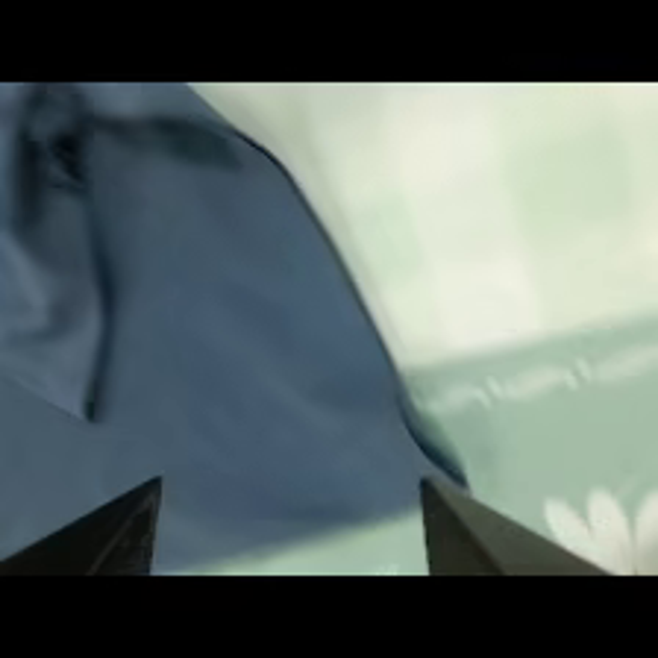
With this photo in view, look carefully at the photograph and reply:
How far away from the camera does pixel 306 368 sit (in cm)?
33.3

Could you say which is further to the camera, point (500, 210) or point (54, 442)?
point (54, 442)

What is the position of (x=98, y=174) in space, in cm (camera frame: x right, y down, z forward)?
(-9.5, -9.6, 34.0)

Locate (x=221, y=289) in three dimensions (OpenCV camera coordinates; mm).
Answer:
(-32, -38, 338)

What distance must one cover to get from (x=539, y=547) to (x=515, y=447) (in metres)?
0.16

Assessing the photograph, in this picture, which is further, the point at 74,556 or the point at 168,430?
the point at 168,430

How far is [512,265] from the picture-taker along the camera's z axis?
0.898 feet

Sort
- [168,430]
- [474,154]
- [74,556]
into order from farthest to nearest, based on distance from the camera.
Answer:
[168,430]
[474,154]
[74,556]

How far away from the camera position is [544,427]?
11.30 inches

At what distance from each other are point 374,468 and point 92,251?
182mm

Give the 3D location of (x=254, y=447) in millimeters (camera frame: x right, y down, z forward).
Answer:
(-17, 44, 355)

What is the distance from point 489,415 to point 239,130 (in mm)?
173

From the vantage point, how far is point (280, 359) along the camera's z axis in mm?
336

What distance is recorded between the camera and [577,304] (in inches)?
10.48

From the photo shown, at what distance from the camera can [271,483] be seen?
359 millimetres

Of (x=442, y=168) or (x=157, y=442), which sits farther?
(x=157, y=442)

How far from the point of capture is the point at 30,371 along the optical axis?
0.37 metres

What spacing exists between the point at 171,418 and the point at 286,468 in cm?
6.8

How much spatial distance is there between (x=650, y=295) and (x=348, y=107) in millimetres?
142

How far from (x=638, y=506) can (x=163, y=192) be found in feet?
0.85

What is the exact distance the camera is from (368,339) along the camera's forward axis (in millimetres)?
314

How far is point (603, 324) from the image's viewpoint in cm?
26.4

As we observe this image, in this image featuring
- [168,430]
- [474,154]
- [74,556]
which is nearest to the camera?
[74,556]
